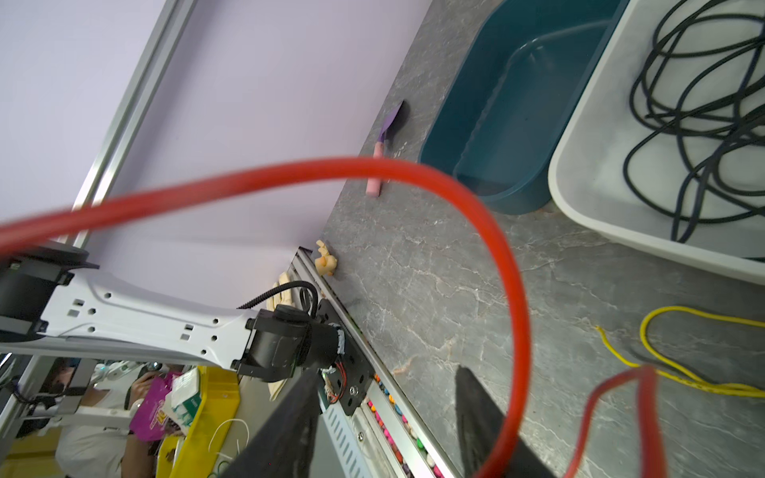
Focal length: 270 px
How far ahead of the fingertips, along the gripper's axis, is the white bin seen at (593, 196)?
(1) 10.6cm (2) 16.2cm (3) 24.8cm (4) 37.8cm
2
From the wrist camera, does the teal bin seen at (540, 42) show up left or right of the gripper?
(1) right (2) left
1
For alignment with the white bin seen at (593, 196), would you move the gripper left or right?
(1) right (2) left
1
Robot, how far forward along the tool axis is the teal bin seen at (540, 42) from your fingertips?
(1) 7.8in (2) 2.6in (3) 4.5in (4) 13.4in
4
